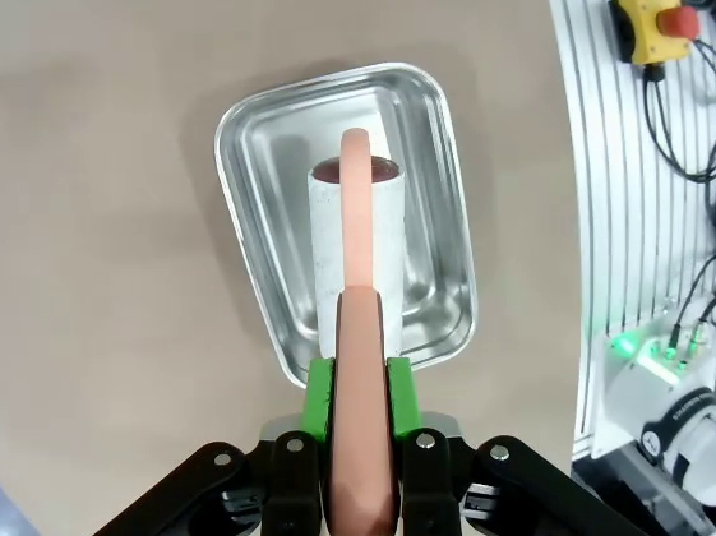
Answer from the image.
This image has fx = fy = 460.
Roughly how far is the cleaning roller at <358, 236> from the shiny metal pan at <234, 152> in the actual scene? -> about 0.113 m
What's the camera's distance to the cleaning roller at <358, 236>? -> about 0.173 m
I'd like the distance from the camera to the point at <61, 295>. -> about 0.285 m
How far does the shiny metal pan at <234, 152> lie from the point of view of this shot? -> about 0.246 m
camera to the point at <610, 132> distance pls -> about 0.476 m
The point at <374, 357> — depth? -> about 0.137 m
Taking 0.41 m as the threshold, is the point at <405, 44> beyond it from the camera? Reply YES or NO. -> NO
